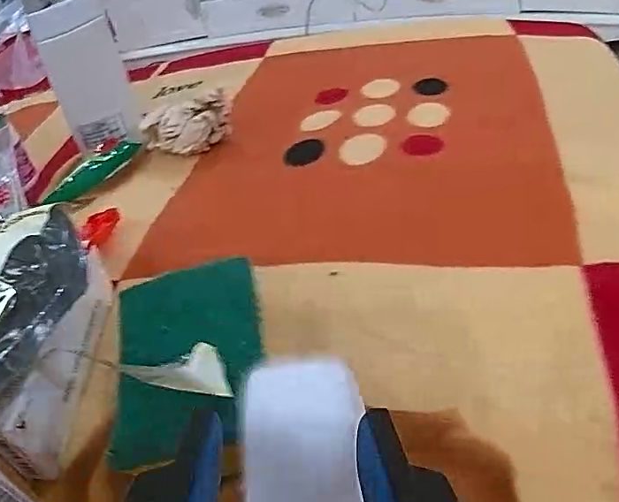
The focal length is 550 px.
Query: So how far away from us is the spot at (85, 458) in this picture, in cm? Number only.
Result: 22.0
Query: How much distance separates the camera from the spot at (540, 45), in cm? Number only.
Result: 46.5
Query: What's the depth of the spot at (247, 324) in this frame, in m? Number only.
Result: 0.228
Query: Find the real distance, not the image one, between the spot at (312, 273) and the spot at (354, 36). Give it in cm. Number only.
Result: 36.9
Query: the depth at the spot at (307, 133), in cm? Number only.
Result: 40.2
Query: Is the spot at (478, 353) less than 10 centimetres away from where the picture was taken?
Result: no
